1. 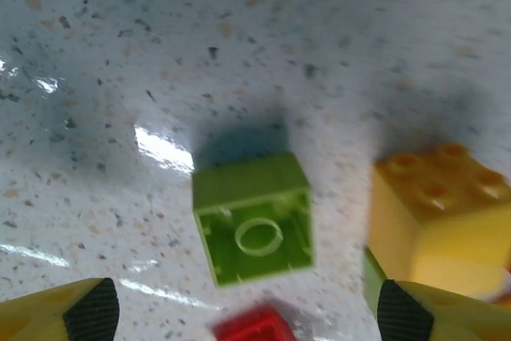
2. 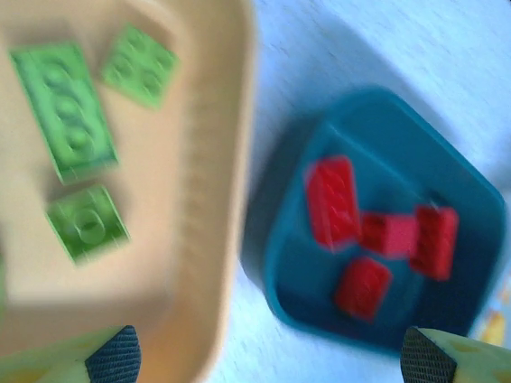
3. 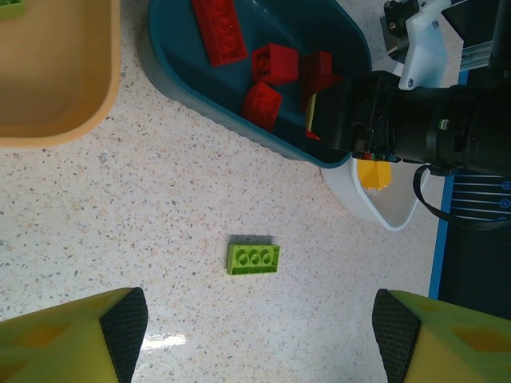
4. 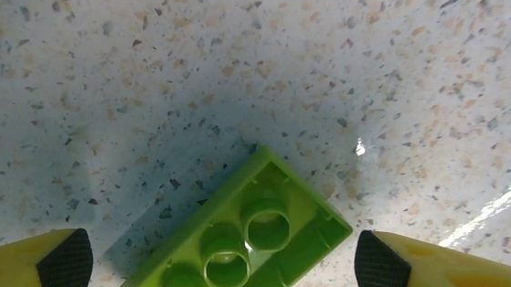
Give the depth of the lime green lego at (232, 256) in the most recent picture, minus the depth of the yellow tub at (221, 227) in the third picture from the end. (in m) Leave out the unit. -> -0.09
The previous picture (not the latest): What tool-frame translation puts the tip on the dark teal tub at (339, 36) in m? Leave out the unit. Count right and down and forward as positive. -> (+0.09, -0.07, +0.32)
